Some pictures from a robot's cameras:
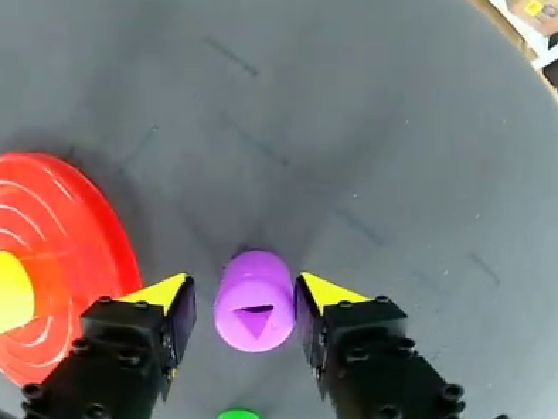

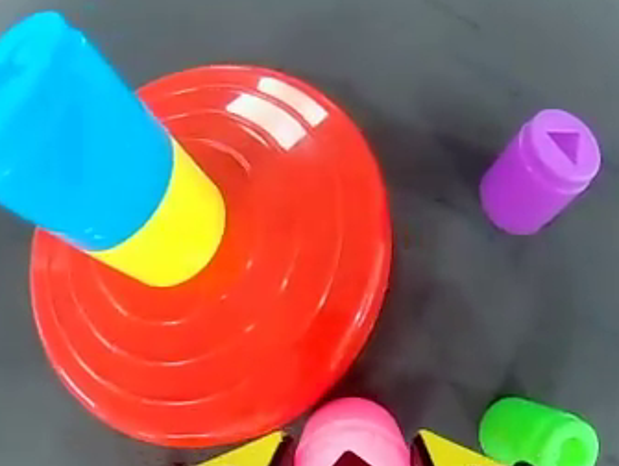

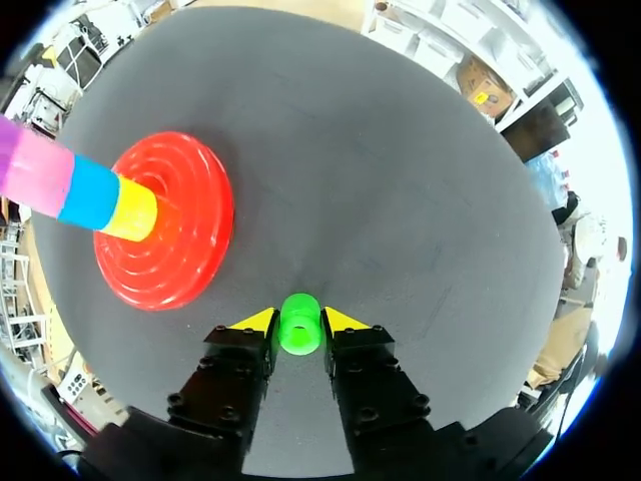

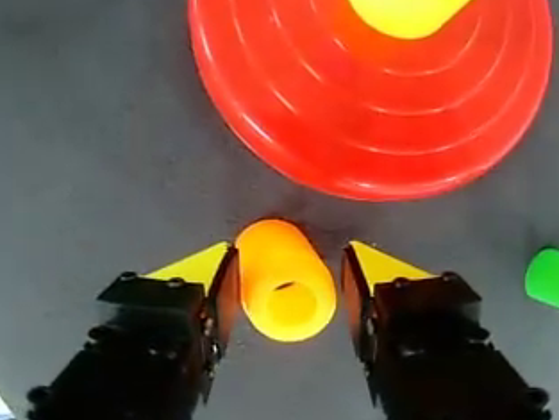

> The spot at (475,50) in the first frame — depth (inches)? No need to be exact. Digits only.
7
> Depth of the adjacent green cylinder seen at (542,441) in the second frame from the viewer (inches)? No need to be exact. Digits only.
3
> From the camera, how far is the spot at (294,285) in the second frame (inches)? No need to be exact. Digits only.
5
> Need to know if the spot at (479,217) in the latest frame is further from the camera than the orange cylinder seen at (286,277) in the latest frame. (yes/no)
Yes
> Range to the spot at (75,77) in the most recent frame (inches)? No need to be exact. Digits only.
6
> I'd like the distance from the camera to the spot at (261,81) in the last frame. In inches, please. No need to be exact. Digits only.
5
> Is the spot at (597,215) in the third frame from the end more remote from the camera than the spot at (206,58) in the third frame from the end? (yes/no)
No
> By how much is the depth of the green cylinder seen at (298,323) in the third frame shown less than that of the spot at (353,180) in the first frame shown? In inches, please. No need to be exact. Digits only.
3
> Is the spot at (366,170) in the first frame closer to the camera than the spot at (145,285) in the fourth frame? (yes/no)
No
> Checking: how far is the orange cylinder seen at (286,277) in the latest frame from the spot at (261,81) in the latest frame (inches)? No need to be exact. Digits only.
3
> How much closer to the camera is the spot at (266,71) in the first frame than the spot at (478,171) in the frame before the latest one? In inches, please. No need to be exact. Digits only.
1
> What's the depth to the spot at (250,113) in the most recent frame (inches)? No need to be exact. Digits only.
5
